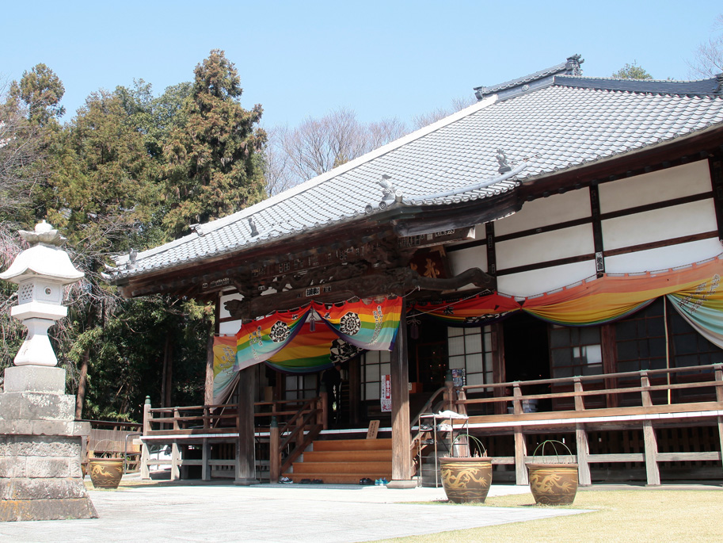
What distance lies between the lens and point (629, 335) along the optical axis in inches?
447

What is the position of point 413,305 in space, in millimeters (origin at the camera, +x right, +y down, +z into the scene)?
(954, 634, 13120)

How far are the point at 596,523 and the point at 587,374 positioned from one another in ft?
20.7

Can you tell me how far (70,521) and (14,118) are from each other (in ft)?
80.9

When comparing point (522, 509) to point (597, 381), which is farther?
point (597, 381)

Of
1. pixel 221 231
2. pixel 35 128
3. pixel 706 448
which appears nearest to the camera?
pixel 706 448

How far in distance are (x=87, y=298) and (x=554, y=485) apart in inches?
781

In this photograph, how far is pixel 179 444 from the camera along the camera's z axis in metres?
15.9

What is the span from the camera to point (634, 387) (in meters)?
11.2

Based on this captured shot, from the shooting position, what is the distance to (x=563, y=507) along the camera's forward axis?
7097mm

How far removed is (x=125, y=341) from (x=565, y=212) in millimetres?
18257

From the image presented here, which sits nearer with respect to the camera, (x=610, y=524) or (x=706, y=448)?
(x=610, y=524)

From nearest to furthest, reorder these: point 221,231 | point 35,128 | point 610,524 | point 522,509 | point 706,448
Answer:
1. point 610,524
2. point 522,509
3. point 706,448
4. point 221,231
5. point 35,128

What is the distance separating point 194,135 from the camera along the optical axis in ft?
79.2

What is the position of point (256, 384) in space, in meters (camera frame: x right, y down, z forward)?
(-2.30, 2.48, 15.13)

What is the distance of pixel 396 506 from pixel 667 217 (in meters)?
6.64

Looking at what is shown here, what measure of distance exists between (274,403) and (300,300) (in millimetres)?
2535

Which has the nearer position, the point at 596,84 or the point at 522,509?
the point at 522,509

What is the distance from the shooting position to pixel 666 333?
10946mm

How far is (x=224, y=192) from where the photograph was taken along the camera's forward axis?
23.8 meters

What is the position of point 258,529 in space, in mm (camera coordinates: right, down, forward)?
(-779, 1941, 5203)

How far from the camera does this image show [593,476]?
11.1 metres

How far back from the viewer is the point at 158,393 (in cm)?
2727
